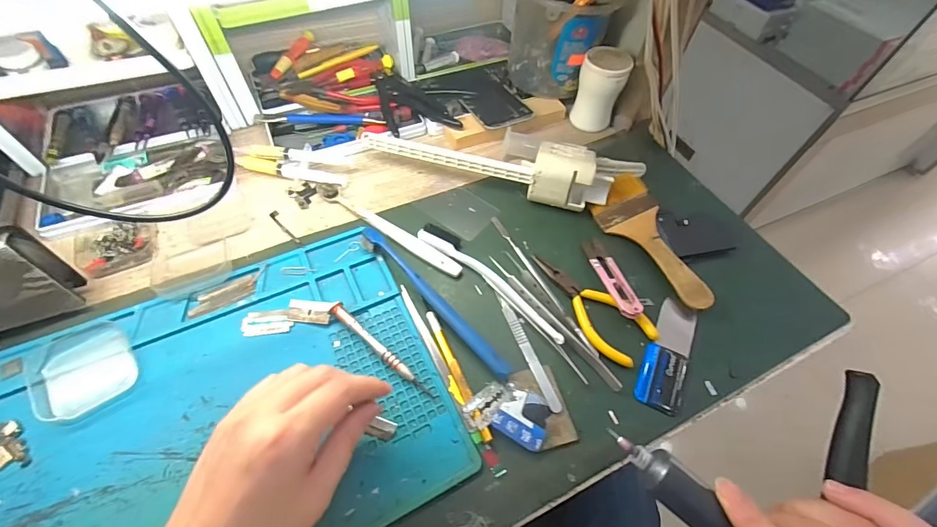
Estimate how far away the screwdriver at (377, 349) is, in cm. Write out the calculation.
Opposite edges: (333, 305), (431, 397)
Real size parallel to the image plane ≈ 11.0 cm
Size in pixels = sqrt((431 - 333)^2 + (397 - 305)^2) = 134 px
Focal length ≈ 410 px
Distance from the camera = focal length * real size / size in pixels = 410 * 11.0 / 134 = 33.7 cm
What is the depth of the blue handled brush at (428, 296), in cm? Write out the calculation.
Opposite edges: (368, 228), (508, 378)
Real size parallel to the image plane ≈ 18.1 cm
Size in pixels = sqrt((508 - 368)^2 + (378 - 228)^2) = 205 px
Distance from the camera = focal length * real size / size in pixels = 410 * 18.1 / 205 = 36.2 cm
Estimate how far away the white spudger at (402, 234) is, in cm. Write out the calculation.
Opposite edges: (336, 196), (460, 275)
Real size parallel to the image plane ≈ 14.9 cm
Size in pixels = sqrt((460 - 336)^2 + (275 - 196)^2) = 147 px
Distance from the camera = focal length * real size / size in pixels = 410 * 14.9 / 147 = 41.6 cm
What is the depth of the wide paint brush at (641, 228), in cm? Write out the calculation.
Opposite edges: (615, 176), (702, 310)
Real size parallel to the image plane ≈ 15.9 cm
Size in pixels = sqrt((702 - 615)^2 + (310 - 176)^2) = 160 px
Distance from the camera = focal length * real size / size in pixels = 410 * 15.9 / 160 = 40.7 cm
